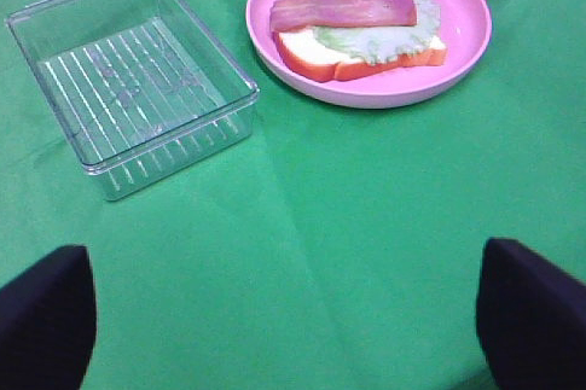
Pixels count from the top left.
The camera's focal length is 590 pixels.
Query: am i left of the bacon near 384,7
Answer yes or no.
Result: Yes
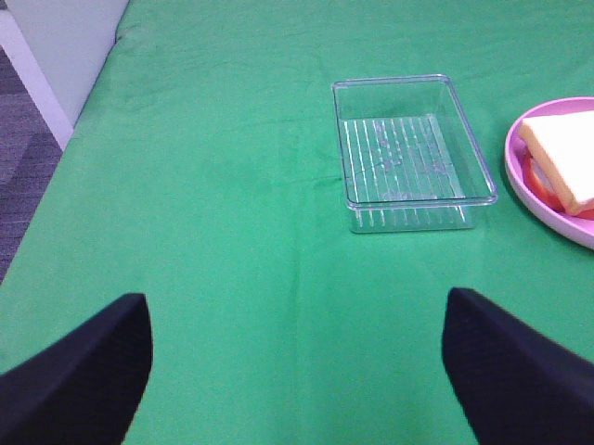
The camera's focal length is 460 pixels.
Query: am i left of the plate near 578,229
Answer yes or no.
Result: Yes
